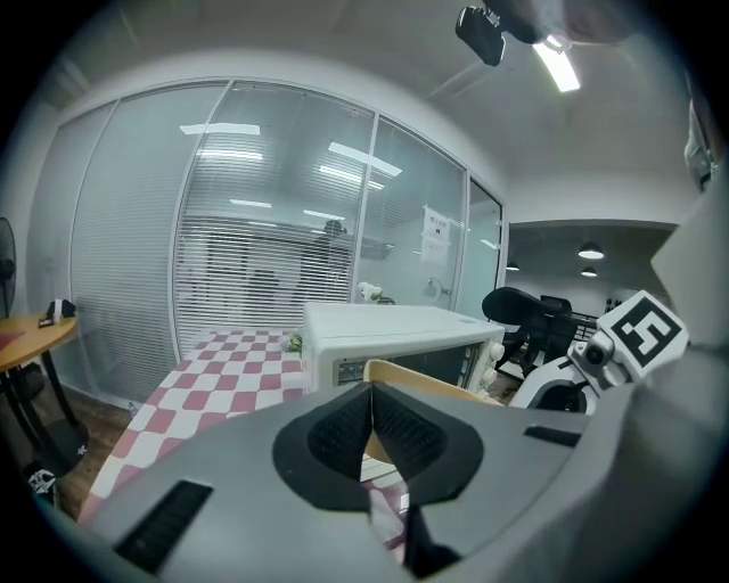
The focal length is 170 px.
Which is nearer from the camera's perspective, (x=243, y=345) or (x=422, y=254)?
(x=243, y=345)

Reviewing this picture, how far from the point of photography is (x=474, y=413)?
2.20 inches

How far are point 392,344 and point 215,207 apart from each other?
1098mm

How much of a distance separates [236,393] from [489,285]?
2.390 m

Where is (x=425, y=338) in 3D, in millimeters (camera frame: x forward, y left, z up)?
(236, -83, -66)

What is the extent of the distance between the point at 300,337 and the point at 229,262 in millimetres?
572

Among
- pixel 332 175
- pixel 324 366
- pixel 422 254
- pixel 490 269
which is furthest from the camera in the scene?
pixel 490 269

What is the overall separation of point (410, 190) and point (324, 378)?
4.469ft

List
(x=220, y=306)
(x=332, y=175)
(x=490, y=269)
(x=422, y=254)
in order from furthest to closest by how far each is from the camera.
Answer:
(x=490, y=269), (x=422, y=254), (x=332, y=175), (x=220, y=306)

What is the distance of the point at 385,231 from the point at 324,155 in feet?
2.072

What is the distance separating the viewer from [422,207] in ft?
4.023

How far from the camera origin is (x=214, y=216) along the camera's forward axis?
695 mm

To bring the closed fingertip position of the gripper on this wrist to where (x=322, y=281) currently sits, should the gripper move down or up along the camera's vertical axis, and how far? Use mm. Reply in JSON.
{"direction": "up", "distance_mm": 122}

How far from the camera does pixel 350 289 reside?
42.58 inches

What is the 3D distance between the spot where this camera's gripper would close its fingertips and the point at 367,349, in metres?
0.088

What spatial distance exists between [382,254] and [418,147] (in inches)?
39.10

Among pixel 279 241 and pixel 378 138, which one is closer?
pixel 279 241

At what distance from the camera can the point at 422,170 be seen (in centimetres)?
117.9

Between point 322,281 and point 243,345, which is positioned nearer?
point 243,345

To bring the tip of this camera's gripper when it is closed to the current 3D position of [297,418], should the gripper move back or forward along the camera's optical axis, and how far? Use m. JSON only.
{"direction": "back", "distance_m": 0.046}

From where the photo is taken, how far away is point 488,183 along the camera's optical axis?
1.555 m

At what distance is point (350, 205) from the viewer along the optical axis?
100.3cm

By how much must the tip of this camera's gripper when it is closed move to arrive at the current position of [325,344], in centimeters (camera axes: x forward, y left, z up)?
(7.2, 5.4, -0.3)

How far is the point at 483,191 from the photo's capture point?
1600mm

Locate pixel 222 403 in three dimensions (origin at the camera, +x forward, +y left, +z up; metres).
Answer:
(0.313, 0.366, -0.280)

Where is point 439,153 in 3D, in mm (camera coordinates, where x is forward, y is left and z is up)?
(1228, -645, 1262)

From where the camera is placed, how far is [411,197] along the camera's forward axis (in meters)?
1.173
